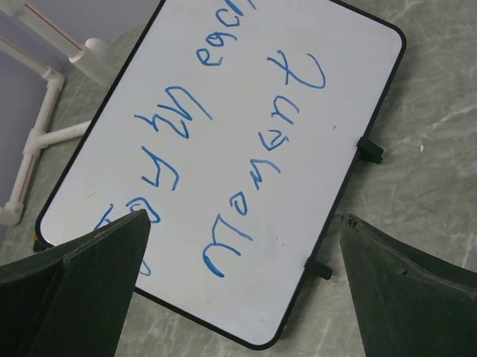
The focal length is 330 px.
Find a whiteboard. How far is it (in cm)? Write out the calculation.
Position in the image: (218, 146)
Edge pixels: (114, 85), (337, 194)
Apparent span = sqrt((337 - 114)^2 + (194 - 85)^2) = 248 px
Physical span: about 29.2 cm
Depth = focal length * physical span / apparent span = 330 * 29.2 / 248 = 38.9 cm
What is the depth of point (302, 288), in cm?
38.2
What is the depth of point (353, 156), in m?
0.380
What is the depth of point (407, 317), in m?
0.084
